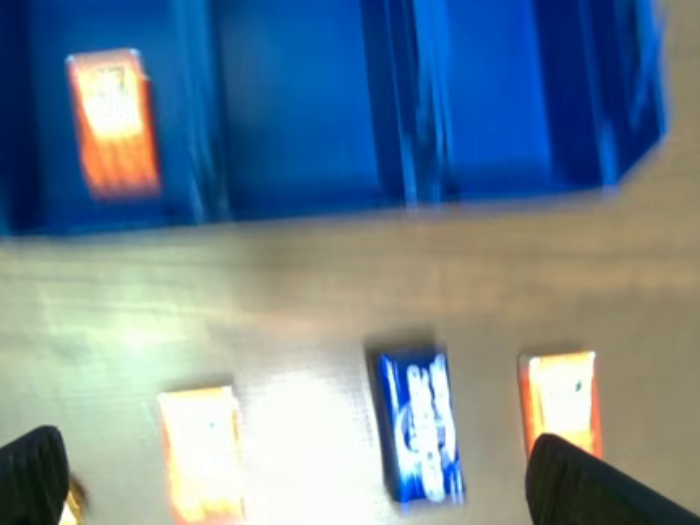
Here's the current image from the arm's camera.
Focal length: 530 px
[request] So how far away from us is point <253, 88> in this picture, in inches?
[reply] 10.9 in
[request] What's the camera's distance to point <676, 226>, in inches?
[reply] 13.1 in
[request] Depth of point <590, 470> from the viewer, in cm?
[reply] 8.1 cm
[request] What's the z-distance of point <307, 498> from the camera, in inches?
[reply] 10.9 in
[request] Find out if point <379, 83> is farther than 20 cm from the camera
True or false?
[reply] true
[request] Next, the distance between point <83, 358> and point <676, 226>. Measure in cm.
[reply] 34.3 cm
